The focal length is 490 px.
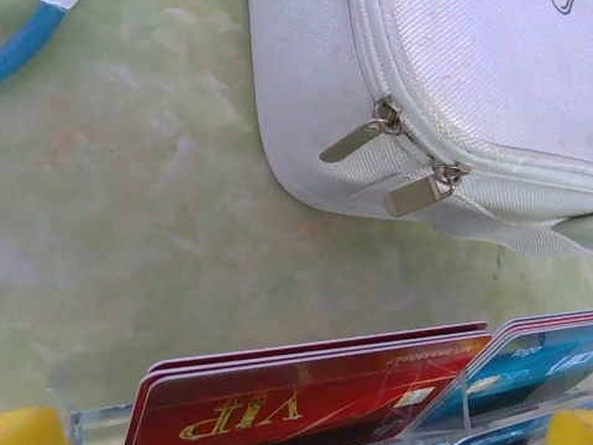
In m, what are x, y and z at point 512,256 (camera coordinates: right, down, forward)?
(0.137, 0.022, 0.307)

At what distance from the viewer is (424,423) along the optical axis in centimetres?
13.9

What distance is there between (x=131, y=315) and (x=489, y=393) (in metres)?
0.132

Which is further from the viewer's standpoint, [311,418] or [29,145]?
[29,145]

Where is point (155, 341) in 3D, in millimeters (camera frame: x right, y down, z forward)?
(-56, 47, 189)

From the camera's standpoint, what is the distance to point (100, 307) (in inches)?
7.19

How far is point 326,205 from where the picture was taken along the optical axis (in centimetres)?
23.3

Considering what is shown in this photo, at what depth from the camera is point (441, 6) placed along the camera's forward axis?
17.5cm

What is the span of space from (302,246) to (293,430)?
125 millimetres

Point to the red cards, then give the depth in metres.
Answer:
(298, 406), 0.105 metres

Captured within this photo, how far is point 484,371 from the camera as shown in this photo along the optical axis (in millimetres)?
132

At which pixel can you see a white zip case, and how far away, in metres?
[496, 78], 0.183 metres

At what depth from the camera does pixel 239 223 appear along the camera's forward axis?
0.720 feet

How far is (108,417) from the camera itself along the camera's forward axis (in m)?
0.174

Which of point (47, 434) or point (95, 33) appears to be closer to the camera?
point (47, 434)

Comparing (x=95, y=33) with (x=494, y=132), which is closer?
(x=494, y=132)

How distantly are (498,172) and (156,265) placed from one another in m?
0.137

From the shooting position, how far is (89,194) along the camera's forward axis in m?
0.191

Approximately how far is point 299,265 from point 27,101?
13.1cm

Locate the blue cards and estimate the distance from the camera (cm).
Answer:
(563, 356), 14.9 cm
